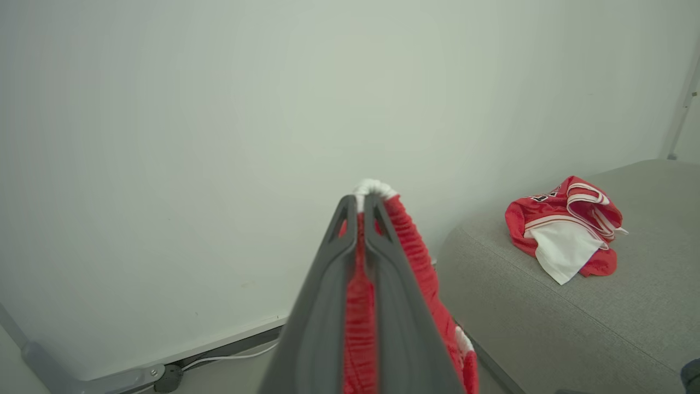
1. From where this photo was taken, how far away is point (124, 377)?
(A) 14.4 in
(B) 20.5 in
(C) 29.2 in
(B) 20.5 in
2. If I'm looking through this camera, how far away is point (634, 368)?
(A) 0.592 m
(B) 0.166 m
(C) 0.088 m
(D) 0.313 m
(D) 0.313 m
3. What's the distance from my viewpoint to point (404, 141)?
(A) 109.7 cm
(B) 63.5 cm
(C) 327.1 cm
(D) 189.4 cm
(B) 63.5 cm
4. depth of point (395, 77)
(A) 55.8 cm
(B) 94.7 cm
(A) 55.8 cm
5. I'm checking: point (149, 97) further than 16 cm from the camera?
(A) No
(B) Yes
(B) Yes
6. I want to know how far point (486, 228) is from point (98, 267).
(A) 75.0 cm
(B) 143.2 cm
(A) 75.0 cm
